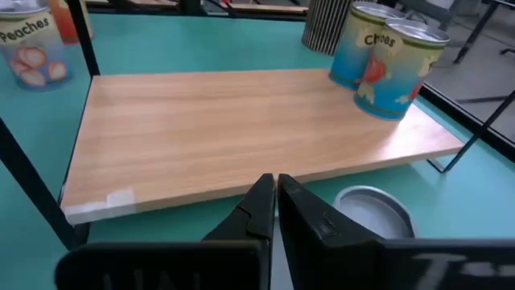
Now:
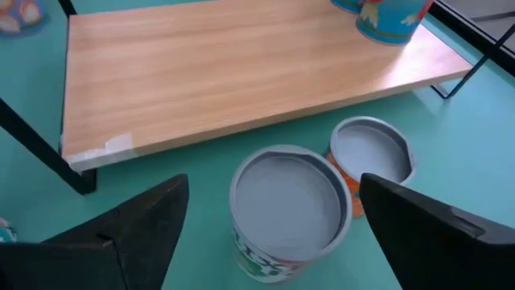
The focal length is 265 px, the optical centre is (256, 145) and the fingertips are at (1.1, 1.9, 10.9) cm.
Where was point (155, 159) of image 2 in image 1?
[152, 217]
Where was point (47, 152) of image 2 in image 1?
[45, 200]
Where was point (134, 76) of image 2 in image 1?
[144, 134]
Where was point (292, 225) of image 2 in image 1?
out of view
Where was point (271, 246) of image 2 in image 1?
out of view
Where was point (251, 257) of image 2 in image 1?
out of view
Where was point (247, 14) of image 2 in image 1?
[255, 86]
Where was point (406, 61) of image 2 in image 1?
[402, 136]
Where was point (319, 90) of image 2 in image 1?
[318, 158]
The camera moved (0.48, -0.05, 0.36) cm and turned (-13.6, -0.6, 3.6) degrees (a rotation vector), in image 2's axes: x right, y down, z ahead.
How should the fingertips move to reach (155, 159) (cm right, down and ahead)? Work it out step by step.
Match in image 1: (152, 217)
Lens distortion: small
Corrected for the turn = (152, 217) rotated by (13.6, 0.6, -3.6) degrees = (162, 158)
Disparity in x = 162 - 155 = 7 px, too small to triangulate
Depth by eye ~ 24.1 cm
Right of the camera = (x - centre x) * depth / focal length = (155 - 256) * 24.1 / 265 = -9.2 cm
Down from the camera = (y - centre y) * depth / focal length = (159 - 145) * 24.1 / 265 = 1.3 cm
Offset = (right, down, depth) - fingertips = (-9.2, 1.3, 24.1) - (1.1, 1.9, 10.9) = (-10.3, -0.6, 13.2) cm
Between the fingers? no
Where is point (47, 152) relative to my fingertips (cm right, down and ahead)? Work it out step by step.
Match in image 1: (45, 200)
Lens distortion: small, but the shift is too small to rely on once the turn is undone
Depth by eye ~ 16.6 cm
Right of the camera ~ -13.3 cm
Down from the camera ~ 0.5 cm
Offset = (right, down, depth) - fingertips = (-13.3, 0.5, 16.6) - (1.1, 1.9, 10.9) = (-14.4, -1.4, 5.7) cm
Between the fingers? no
